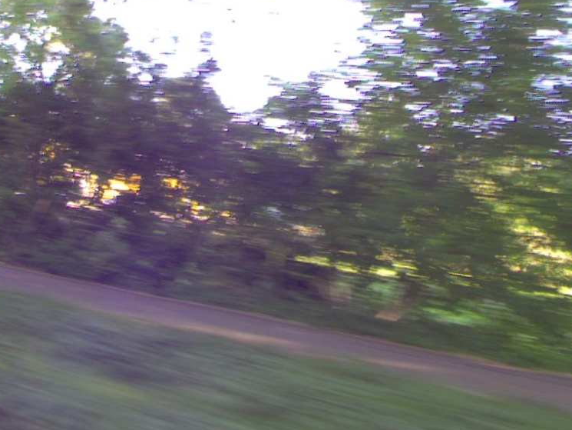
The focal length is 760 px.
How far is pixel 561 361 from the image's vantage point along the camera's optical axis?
12467 millimetres

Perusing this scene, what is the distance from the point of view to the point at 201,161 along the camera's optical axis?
552 inches

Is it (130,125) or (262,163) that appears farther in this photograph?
(262,163)

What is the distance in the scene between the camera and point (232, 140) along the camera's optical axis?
1297 centimetres

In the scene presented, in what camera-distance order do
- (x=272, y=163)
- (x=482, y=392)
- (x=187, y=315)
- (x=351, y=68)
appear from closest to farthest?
1. (x=482, y=392)
2. (x=187, y=315)
3. (x=272, y=163)
4. (x=351, y=68)

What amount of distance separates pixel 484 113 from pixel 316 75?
299 cm

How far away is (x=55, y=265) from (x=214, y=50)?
4.71 meters

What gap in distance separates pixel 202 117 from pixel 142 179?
175cm

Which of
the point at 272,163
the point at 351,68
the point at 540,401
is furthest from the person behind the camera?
the point at 351,68

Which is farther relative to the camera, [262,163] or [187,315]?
[262,163]

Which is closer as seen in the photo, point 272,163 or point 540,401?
point 540,401

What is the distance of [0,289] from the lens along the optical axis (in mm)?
9124

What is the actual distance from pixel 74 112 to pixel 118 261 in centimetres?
502

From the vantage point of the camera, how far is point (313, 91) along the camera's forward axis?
1399 cm

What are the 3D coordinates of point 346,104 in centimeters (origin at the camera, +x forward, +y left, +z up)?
(1303, -97, 179)

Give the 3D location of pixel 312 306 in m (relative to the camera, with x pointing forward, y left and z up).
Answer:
(12.04, -0.38, -1.38)

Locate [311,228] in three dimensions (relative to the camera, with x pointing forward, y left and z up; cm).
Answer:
(1208, -37, -21)

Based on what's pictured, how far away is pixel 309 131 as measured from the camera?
1266cm

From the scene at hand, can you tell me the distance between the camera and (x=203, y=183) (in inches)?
528

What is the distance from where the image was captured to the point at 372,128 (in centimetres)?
1484

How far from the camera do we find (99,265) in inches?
492

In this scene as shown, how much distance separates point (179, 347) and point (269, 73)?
30.3ft

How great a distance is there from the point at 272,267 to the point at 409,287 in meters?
2.18
